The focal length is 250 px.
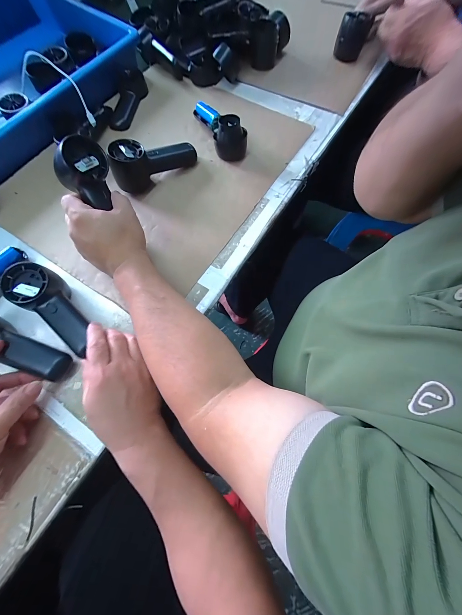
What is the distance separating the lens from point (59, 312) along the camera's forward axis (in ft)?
1.084

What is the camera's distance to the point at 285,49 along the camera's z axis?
22.29 inches

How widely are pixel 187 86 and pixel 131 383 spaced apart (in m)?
0.640

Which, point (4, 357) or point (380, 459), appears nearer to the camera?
point (380, 459)

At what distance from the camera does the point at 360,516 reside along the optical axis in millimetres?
133

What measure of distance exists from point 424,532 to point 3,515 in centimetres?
40.9

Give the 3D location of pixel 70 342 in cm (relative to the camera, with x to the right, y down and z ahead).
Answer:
(-21.4, 4.7, 32.9)

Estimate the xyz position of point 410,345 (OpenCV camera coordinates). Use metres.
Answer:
(0.141, 0.030, 0.195)

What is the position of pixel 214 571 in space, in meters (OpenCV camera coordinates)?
(-0.015, 0.245, 0.229)

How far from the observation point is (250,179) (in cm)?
45.0

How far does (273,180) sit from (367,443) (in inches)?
16.96

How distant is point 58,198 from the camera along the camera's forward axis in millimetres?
454

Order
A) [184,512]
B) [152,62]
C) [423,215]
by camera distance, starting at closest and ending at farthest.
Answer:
[184,512], [423,215], [152,62]

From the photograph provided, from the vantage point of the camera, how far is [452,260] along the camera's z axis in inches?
7.85

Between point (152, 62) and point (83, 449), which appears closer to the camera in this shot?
point (83, 449)

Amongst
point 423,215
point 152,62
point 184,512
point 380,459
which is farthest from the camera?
point 152,62

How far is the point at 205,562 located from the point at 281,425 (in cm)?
16.5

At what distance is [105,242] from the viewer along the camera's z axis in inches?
12.88

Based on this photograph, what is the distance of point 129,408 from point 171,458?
7.3 cm

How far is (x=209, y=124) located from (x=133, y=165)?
0.180 meters

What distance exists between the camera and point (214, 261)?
0.398m

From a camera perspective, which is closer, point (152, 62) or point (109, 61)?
point (109, 61)

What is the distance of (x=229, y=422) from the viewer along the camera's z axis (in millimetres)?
218
